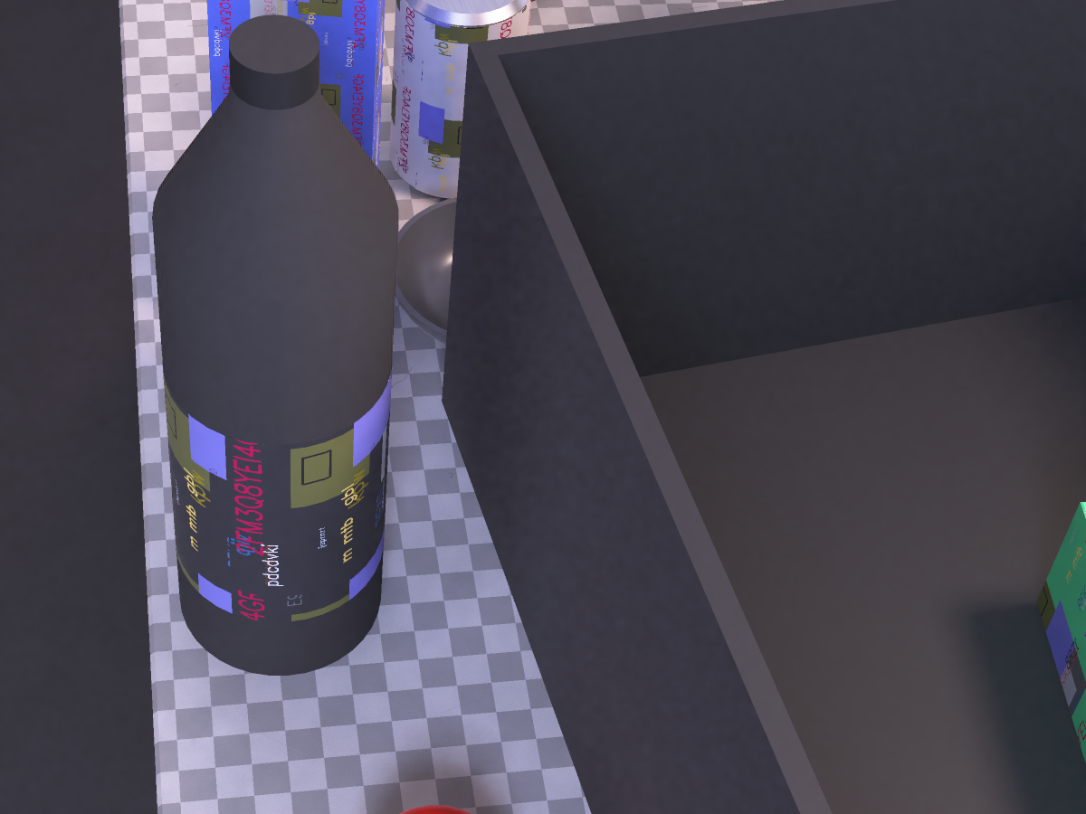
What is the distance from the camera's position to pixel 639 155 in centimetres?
93.8

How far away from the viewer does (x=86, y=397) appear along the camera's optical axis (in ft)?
6.676

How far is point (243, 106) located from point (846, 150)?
0.342 m

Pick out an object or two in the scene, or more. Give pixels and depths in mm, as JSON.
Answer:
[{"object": "bottle", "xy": [277, 363], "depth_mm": 779}]

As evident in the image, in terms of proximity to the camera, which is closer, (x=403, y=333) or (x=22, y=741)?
(x=403, y=333)

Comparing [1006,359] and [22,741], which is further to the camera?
[22,741]

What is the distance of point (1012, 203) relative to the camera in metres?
1.041

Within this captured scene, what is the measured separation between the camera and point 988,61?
3.149ft

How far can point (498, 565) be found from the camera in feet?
3.211

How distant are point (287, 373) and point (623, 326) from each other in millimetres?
273

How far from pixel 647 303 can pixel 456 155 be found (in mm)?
149

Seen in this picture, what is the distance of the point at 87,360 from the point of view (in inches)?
81.28

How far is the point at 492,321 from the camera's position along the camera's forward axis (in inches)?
36.01

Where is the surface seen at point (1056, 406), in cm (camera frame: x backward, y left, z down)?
(-106.6, -25.1, 0.0)

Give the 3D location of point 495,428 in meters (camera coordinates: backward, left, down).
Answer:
(-0.944, 0.021, 0.009)

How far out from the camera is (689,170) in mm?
955

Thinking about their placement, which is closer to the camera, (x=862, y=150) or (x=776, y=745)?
(x=776, y=745)

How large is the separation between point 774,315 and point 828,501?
9.8 cm
